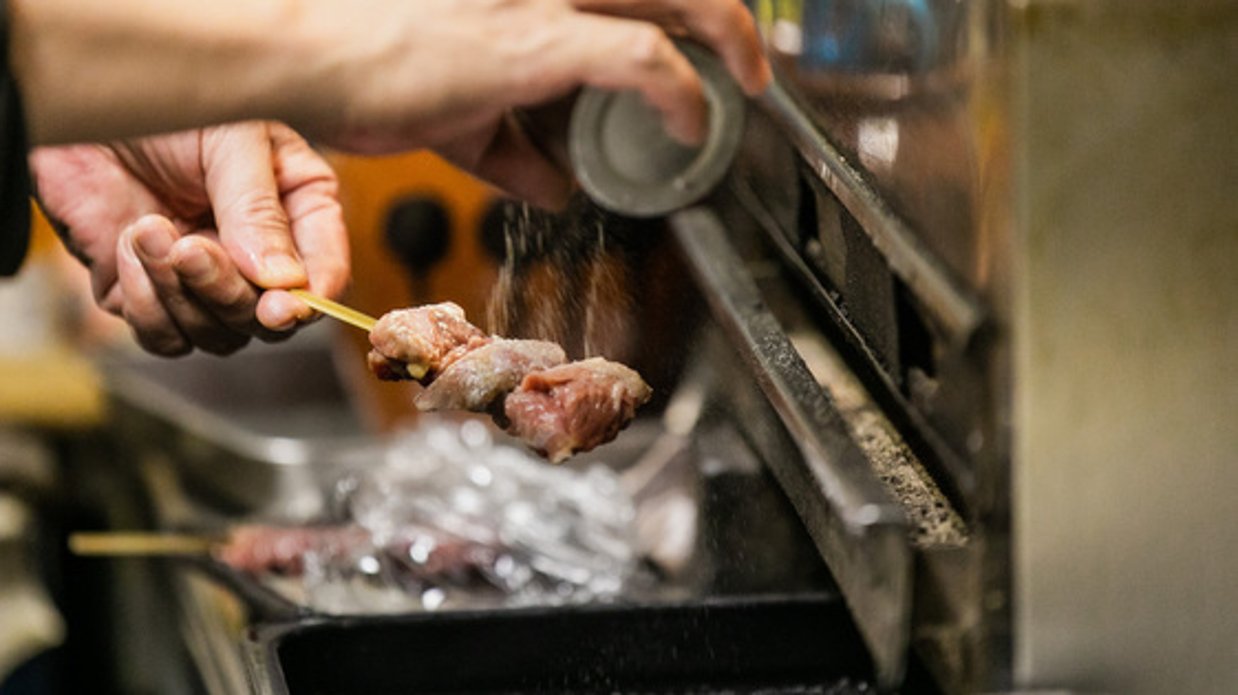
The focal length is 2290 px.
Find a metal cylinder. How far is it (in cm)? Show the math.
Position in the image: (645, 146)
Edges: (577, 177), (744, 107)
Size in the image = √((744 − 577)² + (177 − 107)²) = 181 px
Actual size ≈ 6.0 cm
Distance from the camera = focal length × actual size ÷ size in the image = 2290 × 6.0 ÷ 181 = 75.9 cm
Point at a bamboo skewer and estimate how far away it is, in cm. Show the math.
Position in the image: (142, 543)
Edges: (71, 543), (219, 543)
Size in the image = 219 − 71 = 148 px
Actual size ≈ 7.1 cm
Distance from the camera = focal length × actual size ÷ size in the image = 2290 × 7.1 ÷ 148 = 109.9 cm
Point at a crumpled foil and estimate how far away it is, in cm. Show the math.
Position in the image: (475, 530)
Edges: (307, 561), (634, 521)
Size in the image = √((634 − 307)² + (561 − 521)²) = 329 px
Actual size ≈ 15.6 cm
Distance from the camera = focal length × actual size ÷ size in the image = 2290 × 15.6 ÷ 329 = 108.6 cm
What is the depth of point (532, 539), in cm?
107.5
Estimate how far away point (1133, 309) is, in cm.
65.2
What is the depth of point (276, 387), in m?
1.43
